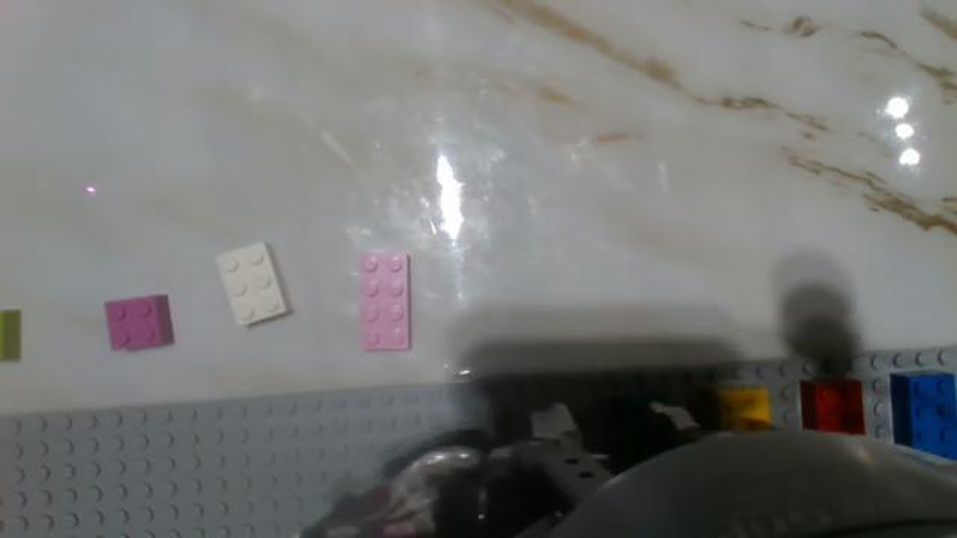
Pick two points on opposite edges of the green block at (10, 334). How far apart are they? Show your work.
Physical size ~ 1.5 cm
Edges: (10, 311), (10, 359)
Size in the image = 359 - 311 = 48 px
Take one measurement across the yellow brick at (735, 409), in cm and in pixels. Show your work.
Physical size ~ 1.7 cm
Edges: (717, 409), (769, 409)
Size in the image = 769 - 717 = 52 px
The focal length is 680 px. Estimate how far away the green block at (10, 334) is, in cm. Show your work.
Distance = focal length * physical size / size in the image = 680 * 1.5 / 48 = 21.2 cm
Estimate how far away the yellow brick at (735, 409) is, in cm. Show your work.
Distance = focal length * physical size / size in the image = 680 * 1.7 / 52 = 22.2 cm
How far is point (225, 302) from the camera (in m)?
0.226
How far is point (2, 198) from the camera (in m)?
0.223
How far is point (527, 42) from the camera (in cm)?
23.2
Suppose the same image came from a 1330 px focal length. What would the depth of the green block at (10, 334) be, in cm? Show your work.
Distance = focal length * physical size / size in the image = 1330 * 1.5 / 48 = 41.6 cm
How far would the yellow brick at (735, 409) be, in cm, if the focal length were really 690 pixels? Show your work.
Distance = focal length * physical size / size in the image = 690 * 1.7 / 52 = 22.6 cm
